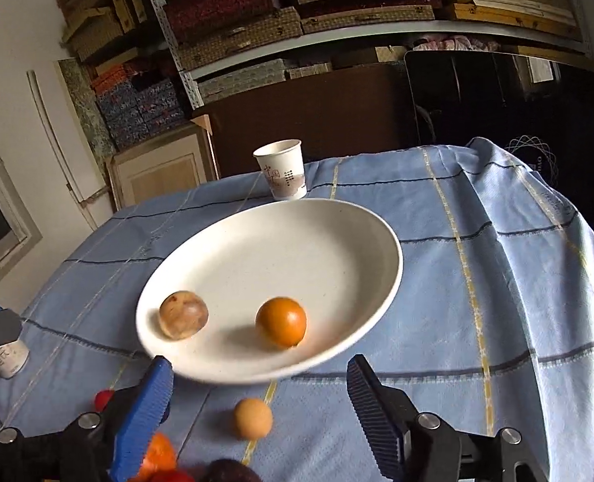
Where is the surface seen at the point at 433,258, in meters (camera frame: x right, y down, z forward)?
(0.138, 0.014, 0.288)

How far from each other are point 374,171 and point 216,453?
1.491 feet

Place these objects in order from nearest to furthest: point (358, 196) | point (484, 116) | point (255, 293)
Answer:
point (255, 293) < point (358, 196) < point (484, 116)

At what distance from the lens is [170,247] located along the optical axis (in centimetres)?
44.0

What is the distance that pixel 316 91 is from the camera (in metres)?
1.137

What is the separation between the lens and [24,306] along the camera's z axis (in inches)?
36.83

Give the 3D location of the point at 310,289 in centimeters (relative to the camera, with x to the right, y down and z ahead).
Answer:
(1.3, 4.5, 28.6)

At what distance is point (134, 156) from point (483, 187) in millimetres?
1521

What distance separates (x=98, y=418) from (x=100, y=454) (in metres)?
0.012

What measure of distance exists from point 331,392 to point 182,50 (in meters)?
1.423

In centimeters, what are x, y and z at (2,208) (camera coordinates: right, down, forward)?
(-132.6, -21.3, 92.1)

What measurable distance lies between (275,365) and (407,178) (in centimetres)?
36.0

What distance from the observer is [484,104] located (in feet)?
2.998

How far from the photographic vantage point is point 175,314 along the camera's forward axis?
0.241 metres

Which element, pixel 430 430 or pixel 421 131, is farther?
pixel 421 131

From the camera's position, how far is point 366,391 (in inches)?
3.61

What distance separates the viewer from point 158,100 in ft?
4.368

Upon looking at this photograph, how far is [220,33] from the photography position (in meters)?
1.046

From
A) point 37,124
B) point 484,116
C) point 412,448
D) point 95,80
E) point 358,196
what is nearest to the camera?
point 412,448

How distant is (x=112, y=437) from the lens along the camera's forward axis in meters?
0.057

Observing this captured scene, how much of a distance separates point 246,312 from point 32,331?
0.384m

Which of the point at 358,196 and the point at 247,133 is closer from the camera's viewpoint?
the point at 358,196
